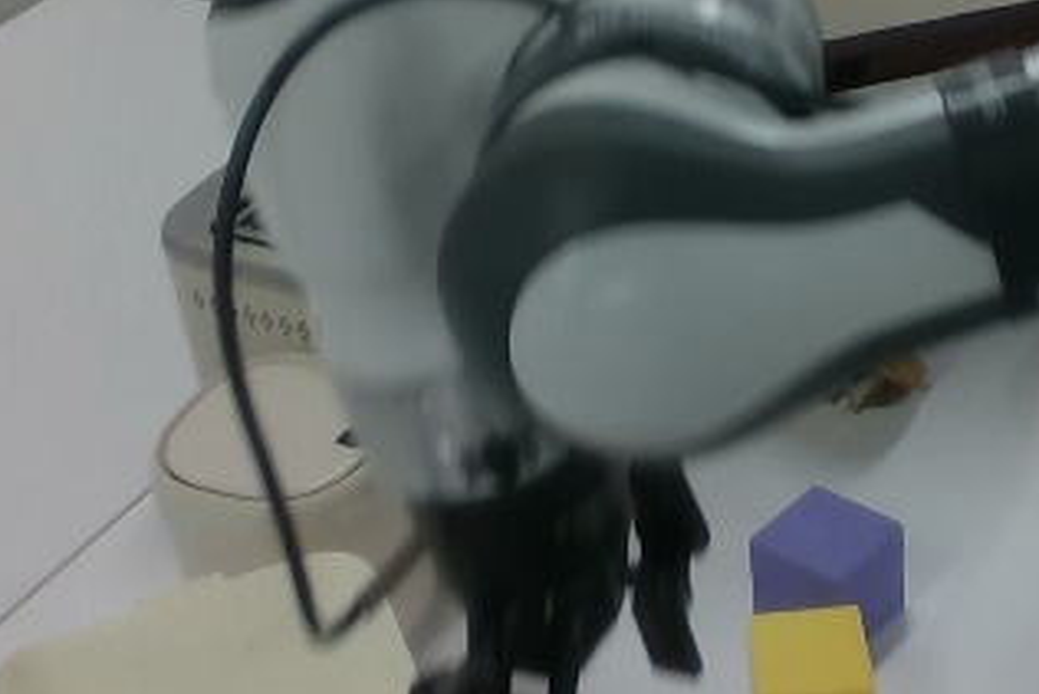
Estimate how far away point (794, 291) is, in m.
0.49
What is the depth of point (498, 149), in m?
0.52
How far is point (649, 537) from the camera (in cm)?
77.8
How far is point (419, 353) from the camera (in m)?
0.61
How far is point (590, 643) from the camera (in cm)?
71.8
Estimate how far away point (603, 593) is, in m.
0.72
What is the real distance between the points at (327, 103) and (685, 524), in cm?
27.0
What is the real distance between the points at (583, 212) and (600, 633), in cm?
27.9
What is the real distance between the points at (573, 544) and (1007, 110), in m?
0.25
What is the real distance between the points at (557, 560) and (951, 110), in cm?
24.7
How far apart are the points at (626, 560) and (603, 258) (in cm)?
25.7
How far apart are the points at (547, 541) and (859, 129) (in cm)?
22.6
